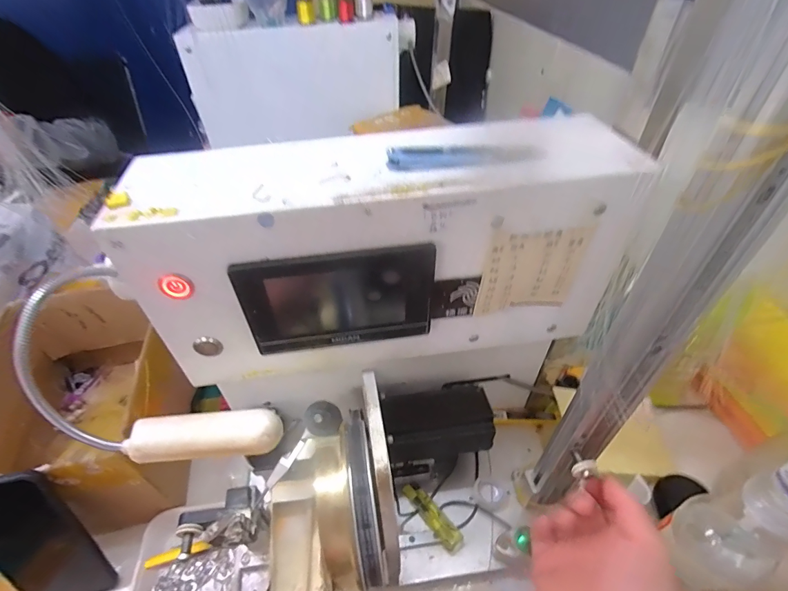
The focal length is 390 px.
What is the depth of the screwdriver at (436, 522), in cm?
41.3
